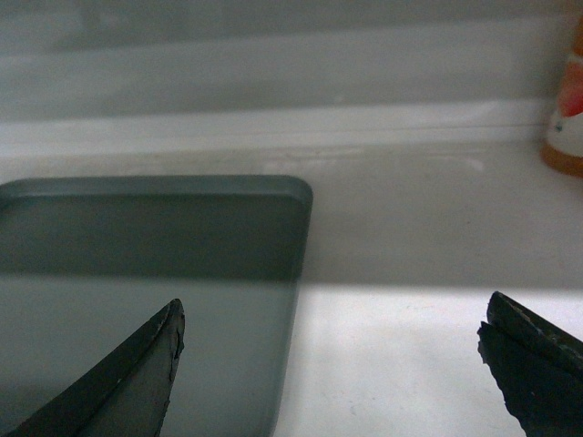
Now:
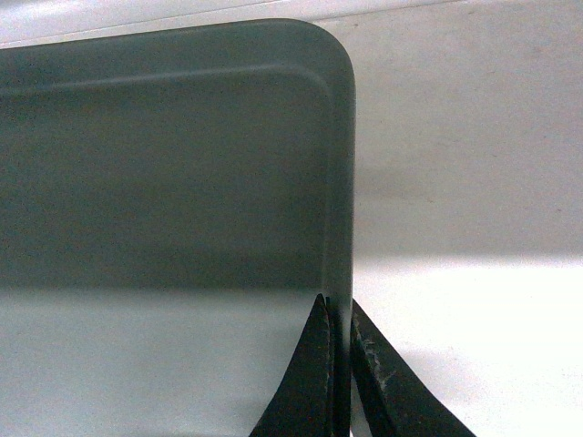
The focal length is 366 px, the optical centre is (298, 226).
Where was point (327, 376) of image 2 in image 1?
on the gripper
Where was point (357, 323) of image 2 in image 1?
on the gripper
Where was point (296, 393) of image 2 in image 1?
on the gripper
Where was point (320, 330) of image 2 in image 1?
on the gripper
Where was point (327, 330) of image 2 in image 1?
on the gripper
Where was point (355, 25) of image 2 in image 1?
[315, 153]
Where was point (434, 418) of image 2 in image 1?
on the gripper
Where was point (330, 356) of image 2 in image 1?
on the gripper
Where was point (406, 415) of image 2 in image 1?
on the gripper
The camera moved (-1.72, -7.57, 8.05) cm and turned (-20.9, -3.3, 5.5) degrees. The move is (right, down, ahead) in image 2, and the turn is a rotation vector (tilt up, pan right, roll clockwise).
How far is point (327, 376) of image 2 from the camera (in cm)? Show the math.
In image 1: it moves with the camera, so can't triangulate
Depth by eye ≈ 7.1 cm
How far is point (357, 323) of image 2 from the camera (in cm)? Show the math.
In image 1: it moves with the camera, so can't triangulate
Depth by eye ≈ 8.5 cm
